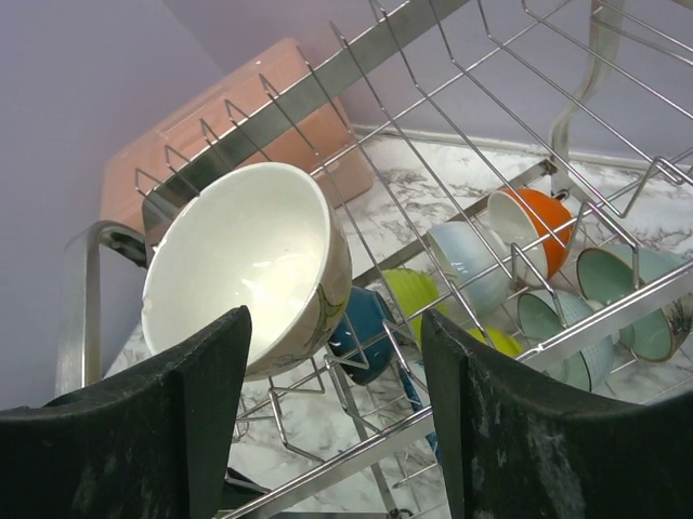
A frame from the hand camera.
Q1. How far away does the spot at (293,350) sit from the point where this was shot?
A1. 0.186 metres

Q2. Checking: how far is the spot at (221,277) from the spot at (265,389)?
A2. 0.436 metres

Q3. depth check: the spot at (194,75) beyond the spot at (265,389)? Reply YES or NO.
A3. YES

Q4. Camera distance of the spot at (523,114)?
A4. 0.604 metres

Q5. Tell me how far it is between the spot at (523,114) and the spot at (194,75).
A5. 0.631 metres

